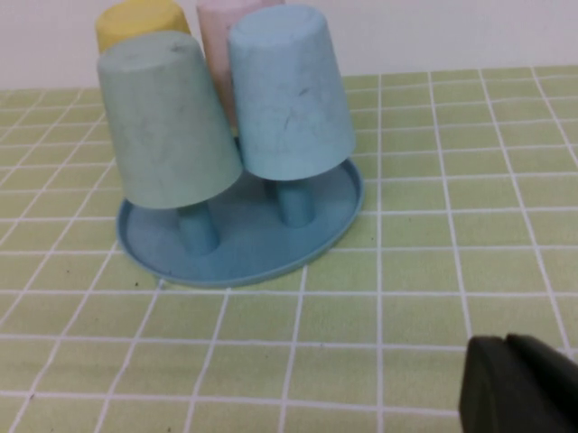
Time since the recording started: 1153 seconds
Query: I want to know how far the blue cup stand at (254, 257) is from the camera. Answer in m. Leave out the unit.
Result: 0.385
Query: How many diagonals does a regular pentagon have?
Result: A regular pentagon has five diagonals.
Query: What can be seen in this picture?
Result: Four upside-down cups, a blue stand with pegs, a tiled surface, a pale wall and part of a dark gripper.
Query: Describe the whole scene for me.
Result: Pastel cups hang upside down on a round blue stand, which sits on a greenish tiled surface with pale grout lines. A plain pale wall runs along the top, and a dark part of the gripper shows in the bottom right corner.
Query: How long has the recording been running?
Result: 1153 seconds
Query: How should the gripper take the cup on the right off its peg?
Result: Grip it gently by the sides and lift it straight up until it clears the peg.
Query: Let me know the depth of the sky-blue cup at (287, 95). Answer in m. Leave out the unit.
Result: 0.308
